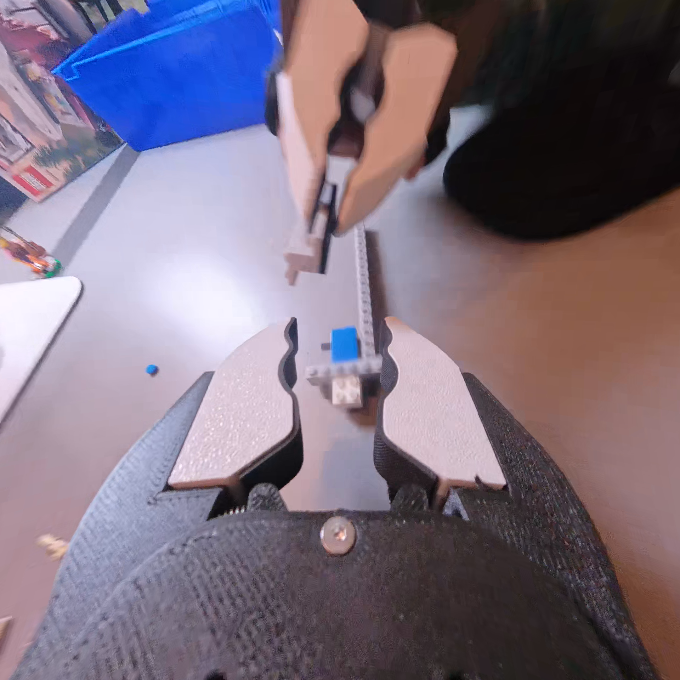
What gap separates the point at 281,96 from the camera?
118 mm

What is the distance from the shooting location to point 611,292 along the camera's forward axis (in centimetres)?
17.1

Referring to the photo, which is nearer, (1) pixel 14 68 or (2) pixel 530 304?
(2) pixel 530 304

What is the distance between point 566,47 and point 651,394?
0.242 m

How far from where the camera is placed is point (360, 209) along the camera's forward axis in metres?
0.127

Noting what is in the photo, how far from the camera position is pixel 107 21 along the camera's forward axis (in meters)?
2.540

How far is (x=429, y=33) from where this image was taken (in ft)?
0.396

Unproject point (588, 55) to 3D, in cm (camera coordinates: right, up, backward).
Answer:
(18.1, 20.7, -20.8)

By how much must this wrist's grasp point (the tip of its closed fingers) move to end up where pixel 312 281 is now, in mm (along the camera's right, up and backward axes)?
(-22, 38, -86)

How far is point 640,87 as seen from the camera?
0.214 meters

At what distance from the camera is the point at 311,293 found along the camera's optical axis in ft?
0.737

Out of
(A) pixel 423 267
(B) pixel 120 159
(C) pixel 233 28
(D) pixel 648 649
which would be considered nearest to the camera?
(D) pixel 648 649

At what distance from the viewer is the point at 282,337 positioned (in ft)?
0.362

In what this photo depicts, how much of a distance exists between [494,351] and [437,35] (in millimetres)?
154

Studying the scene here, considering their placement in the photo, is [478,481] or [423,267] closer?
[478,481]

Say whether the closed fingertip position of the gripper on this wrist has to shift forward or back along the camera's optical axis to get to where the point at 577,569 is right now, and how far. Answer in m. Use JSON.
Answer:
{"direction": "back", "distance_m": 0.095}

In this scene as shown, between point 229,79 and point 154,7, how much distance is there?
26.6 cm

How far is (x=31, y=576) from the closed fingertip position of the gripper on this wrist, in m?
0.235

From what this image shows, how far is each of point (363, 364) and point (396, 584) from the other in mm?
120

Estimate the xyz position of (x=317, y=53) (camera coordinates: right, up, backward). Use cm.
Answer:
(-0.9, 11.6, -11.6)

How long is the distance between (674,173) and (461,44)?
0.577 ft

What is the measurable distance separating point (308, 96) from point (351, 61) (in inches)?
0.94

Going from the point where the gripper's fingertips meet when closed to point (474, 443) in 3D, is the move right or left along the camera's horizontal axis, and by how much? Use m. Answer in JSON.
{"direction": "right", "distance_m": 0.033}

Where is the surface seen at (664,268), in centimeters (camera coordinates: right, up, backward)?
(19.3, 4.3, -17.0)

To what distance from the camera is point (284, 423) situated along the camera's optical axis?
7.5cm

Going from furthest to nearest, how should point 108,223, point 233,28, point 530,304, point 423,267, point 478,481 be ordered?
point 108,223 > point 233,28 > point 423,267 > point 530,304 > point 478,481

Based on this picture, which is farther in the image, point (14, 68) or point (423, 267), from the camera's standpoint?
point (14, 68)
